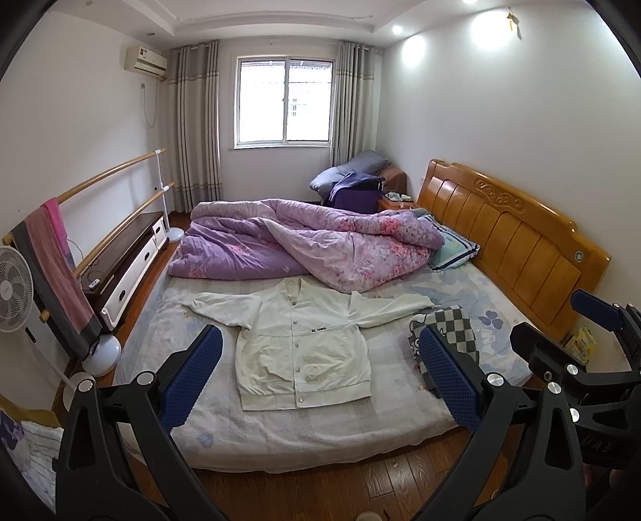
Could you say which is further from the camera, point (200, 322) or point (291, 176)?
point (291, 176)

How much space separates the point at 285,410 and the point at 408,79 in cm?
348.5

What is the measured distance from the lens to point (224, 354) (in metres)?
0.881

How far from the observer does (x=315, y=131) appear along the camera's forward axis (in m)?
3.438

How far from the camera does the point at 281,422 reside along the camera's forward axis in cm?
66.2

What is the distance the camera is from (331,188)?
9.977 ft

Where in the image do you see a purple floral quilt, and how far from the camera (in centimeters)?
(305,244), 140.0 centimeters

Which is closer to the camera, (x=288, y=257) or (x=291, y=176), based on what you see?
(x=288, y=257)

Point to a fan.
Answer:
[14,294]

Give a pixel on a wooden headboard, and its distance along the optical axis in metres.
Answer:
[517,241], 1.191 metres

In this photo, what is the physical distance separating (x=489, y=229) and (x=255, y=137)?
3.334 meters

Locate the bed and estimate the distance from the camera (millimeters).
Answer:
(281, 436), 617 millimeters

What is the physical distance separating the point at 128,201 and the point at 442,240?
315.5cm

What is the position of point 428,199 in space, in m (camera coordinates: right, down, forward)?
(1.085, -0.573, 2.181)

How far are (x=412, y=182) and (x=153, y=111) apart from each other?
12.052 feet

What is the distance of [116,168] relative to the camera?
1560mm

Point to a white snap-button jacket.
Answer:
(302, 344)

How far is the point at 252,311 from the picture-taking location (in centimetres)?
109.9

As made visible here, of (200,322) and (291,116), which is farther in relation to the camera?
(291,116)

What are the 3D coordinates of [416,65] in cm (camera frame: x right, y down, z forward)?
(119.8, -231.1, 208.1)

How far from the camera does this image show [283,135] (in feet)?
11.126

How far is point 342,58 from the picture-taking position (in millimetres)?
2711
